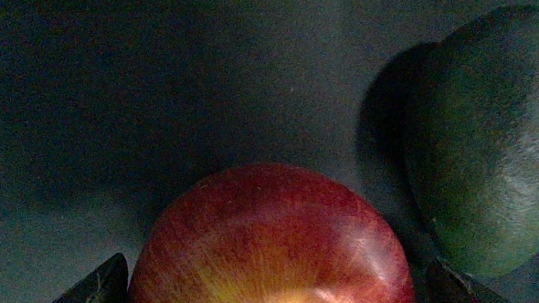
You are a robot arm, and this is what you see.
41 mm forward along the gripper axis — would that still leave it short of the dark green rounded fruit located at (480, 148)? (Y/N)
N
How far is it from the fingertips to the red apple located at (270, 284), in millimetres? A rough figure will do. Number only.
30
How far should you strafe to line up with the dark green rounded fruit located at (480, 148), in millimetres? A rough figure will do. Number only. Positive means right.
62
